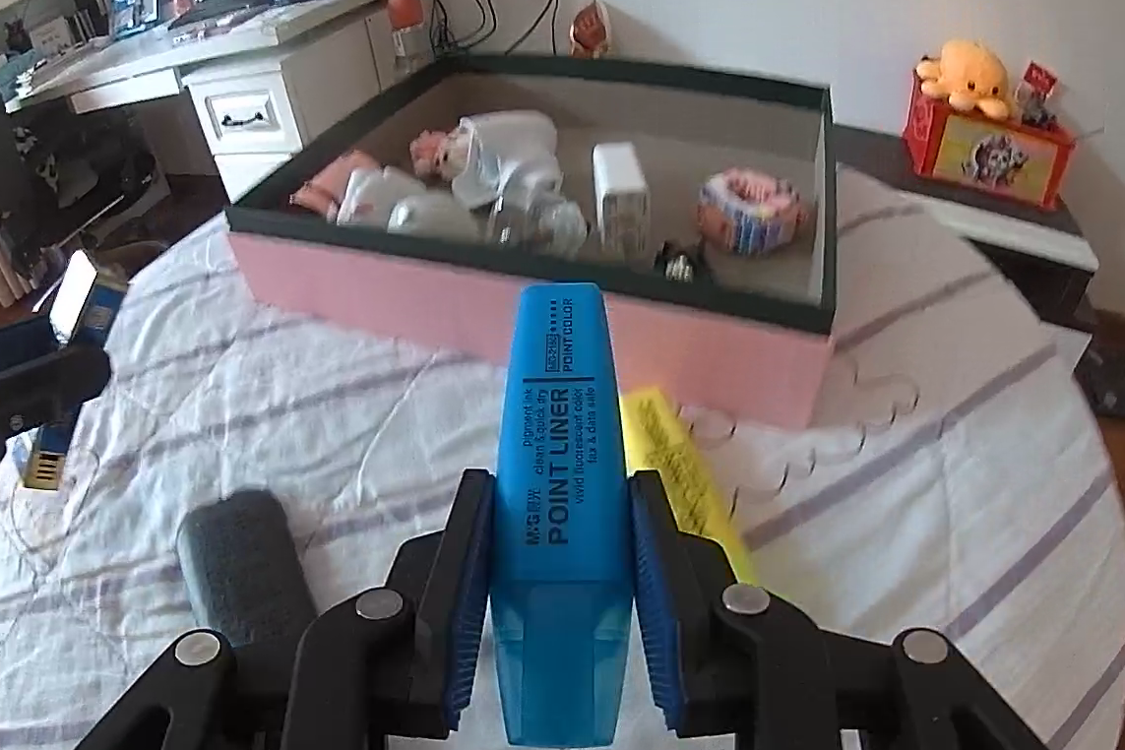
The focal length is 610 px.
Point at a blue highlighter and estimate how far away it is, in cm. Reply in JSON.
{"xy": [565, 528], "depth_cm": 10.3}
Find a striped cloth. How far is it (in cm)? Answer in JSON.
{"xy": [948, 488], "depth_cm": 18.8}
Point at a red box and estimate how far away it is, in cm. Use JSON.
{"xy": [1008, 159], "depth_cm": 88.5}
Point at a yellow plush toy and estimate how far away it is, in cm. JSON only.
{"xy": [969, 75], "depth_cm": 83.5}
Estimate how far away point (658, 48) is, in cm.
122.3
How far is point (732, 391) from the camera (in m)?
0.22
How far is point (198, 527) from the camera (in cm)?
18.8
